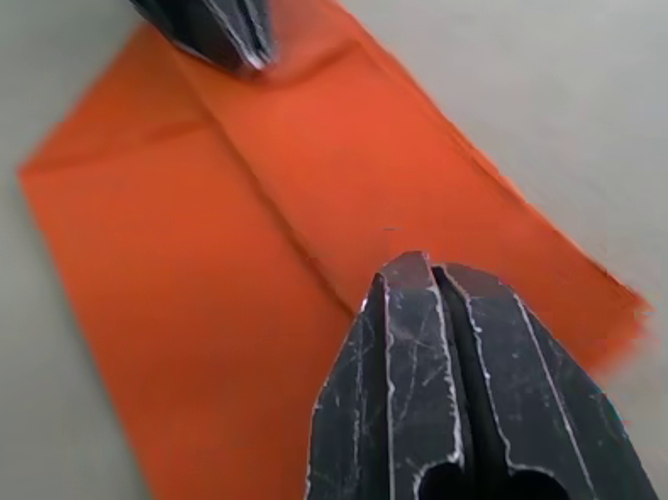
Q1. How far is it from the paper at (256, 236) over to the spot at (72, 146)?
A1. It's about 4.3 cm.

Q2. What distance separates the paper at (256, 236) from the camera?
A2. The paper at (256, 236) sits about 11.4 cm away.

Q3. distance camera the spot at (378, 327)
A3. Maybe 7.4 cm.

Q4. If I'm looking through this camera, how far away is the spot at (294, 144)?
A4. Approximately 12.1 cm.

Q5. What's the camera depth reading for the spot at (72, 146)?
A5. 12.9 cm or so.

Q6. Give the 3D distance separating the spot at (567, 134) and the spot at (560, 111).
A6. 0.6 cm

